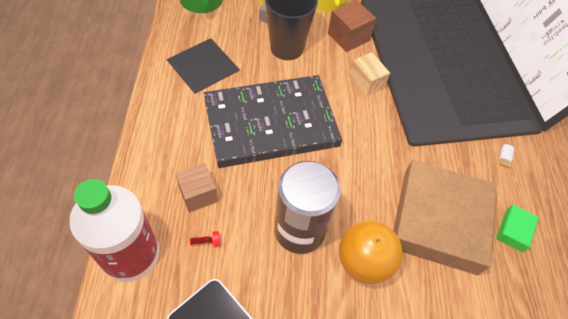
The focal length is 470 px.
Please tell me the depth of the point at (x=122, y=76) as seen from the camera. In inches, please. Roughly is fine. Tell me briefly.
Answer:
About 64 inches from the camera.
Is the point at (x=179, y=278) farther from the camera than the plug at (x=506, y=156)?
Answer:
No
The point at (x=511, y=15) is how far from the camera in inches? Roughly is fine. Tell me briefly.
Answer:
30 inches or so.
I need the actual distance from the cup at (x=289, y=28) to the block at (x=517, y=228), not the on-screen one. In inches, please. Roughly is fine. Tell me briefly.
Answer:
The distance is about 16 inches.
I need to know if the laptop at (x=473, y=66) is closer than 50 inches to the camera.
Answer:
Yes
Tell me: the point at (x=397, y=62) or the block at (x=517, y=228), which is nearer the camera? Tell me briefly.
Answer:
The block at (x=517, y=228) is closer.
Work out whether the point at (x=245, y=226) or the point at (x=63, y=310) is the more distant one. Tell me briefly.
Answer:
The farther one is the point at (x=63, y=310).
